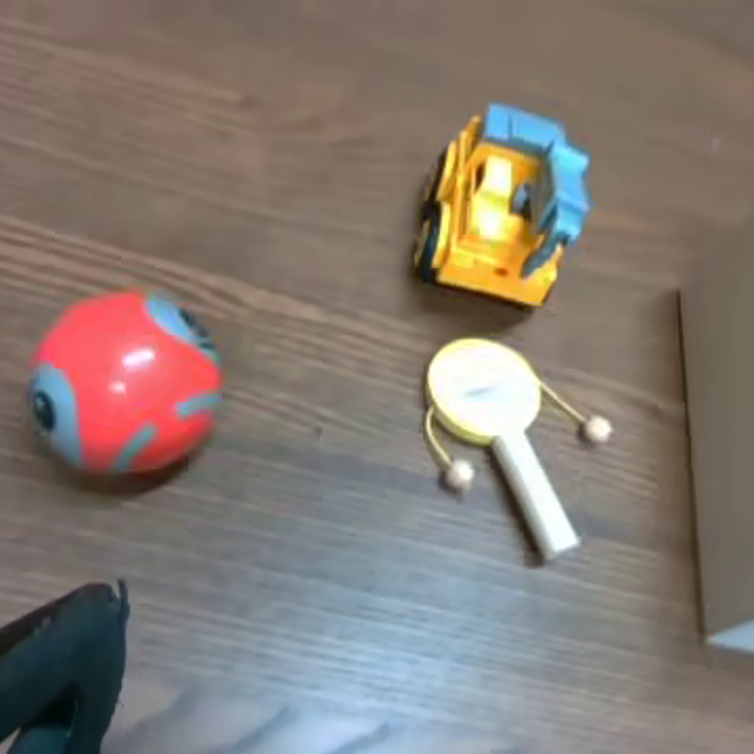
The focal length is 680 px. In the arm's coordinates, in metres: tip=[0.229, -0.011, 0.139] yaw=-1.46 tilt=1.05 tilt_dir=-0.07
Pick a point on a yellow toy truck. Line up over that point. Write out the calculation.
Yellow toy truck: at (505, 206)
Spot straight below the gripper: (311, 724)
Error right in the image ≈ 0.050 m
Error up in the image ≈ 0.194 m
Image right, in the arm's axes = (cos(yaw), sin(yaw)) = (cos(-1.46), sin(-1.46)) = (0.111, -0.994)
Image up, in the arm's axes = (-sin(yaw), cos(yaw)) = (0.994, 0.111)
Move = error right · image right + error up · image up = 0.050 · (0.111, -0.994) + 0.194 · (0.994, 0.111) = (0.198, -0.028) m
Target = tip + move = (0.229, -0.011) + (0.198, -0.028) = (0.427, -0.039) m
Length of the move = √(0.198² + (-0.028)²) = 0.200 m
Lined up to begin with (within 0.02 m)? 0.200 ≥ 0.02, so no
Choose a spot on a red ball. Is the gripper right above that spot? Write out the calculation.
Red ball: at (124, 388)
Spot straight below the gripper: (311, 724)
Error right in the image ≈ -0.072 m
Error up in the image ≈ 0.082 m
Image right, in the arm's axes = (cos(yaw), sin(yaw)) = (cos(-1.46), sin(-1.46)) = (0.111, -0.994)
Image up, in the arm's axes = (-sin(yaw), cos(yaw)) = (0.994, 0.111)
Move = error right · image right + error up · image up = -0.072 · (0.111, -0.994) + 0.082 · (0.994, 0.111) = (0.074, 0.081) m
Target = tip + move = (0.229, -0.011) + (0.074, 0.081) = (0.303, 0.070) m
Length of the move = √(0.074² + 0.081²) = 0.110 m
Lined up (within 0.02 m)? 0.110 ≥ 0.02, so no
